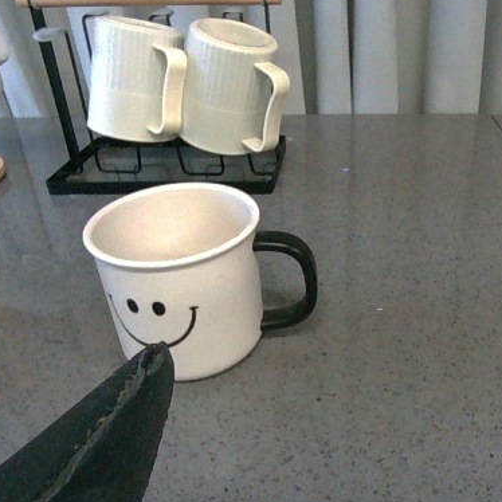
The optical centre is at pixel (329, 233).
Query: Assuming camera axes x right, y down, z forward, what's the position vector of the cup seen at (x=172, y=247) with respect to the gripper fingertips, in mm?
Result: -111, -13, 251
Query: Assuming camera axes x right, y down, z forward, what's the position vector of the small white mug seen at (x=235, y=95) with respect to the gripper fingertips, in mm?
Result: -88, -140, 356
